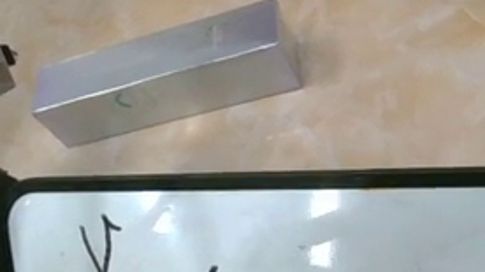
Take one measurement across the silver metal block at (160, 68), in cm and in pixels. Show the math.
Real size ≈ 5.3 cm
Edge pixels: (152, 34), (174, 118)
Size in pixels = √((174 - 152)² + (118 - 34)²) = 87 px
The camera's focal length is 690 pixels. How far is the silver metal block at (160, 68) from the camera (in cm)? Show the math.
Distance from the camera = focal length · real size / size in pixels = 690 · 5.3 / 87 = 42.0 cm
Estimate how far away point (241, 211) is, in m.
0.225
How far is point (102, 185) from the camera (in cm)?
24.6
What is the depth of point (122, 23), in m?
0.512
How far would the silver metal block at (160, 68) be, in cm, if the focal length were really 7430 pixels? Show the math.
Distance from the camera = focal length · real size / size in pixels = 7430 · 5.3 / 87 = 452.6 cm
